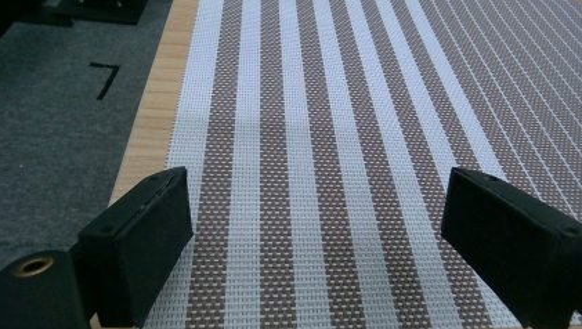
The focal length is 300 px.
Q1. please estimate depth for the placemat seen at (329,137)
Report lengths in millimeters.
A1. 137mm

Q2. Tell me the distance from the viewpoint to the point at (310,111). Report lengths in millimeters.
A2. 144mm

Q3. distance camera the point at (75,29)
Report lengths in millimeters.
A3. 1118mm

Q4. Tell me if the point at (430,39) is nearer to the camera than 130mm.
A4. no

Q5. What distance is the point at (271,173) from the camera at? Report lengths in millimeters.
A5. 123mm

